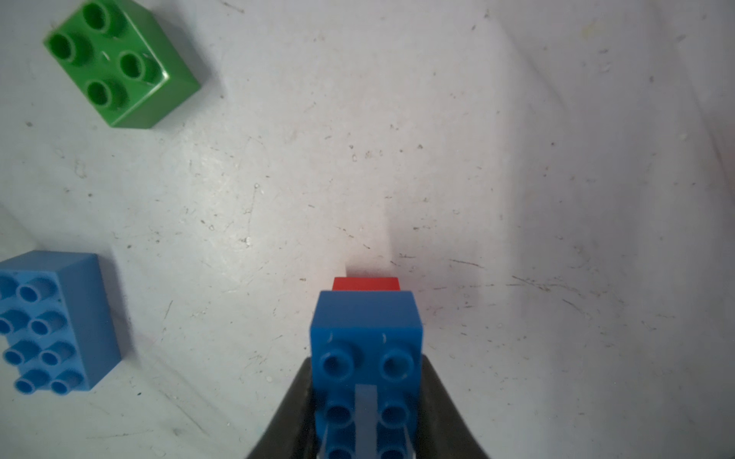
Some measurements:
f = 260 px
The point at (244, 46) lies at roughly 11 cm from the camera.
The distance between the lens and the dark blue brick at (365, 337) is 7 cm.
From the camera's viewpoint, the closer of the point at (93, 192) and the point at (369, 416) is the point at (369, 416).
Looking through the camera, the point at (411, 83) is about 11 cm away.
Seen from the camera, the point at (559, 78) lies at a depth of 12 cm.
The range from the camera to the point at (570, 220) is 14 cm.
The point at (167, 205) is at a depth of 13 cm.
